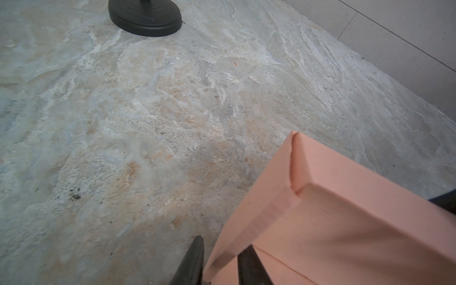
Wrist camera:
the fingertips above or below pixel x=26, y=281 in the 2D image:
above
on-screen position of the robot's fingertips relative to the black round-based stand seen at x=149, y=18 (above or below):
below
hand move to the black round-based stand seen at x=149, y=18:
4.2 inches to the left, then 5.9 inches up, then 10.0 inches forward
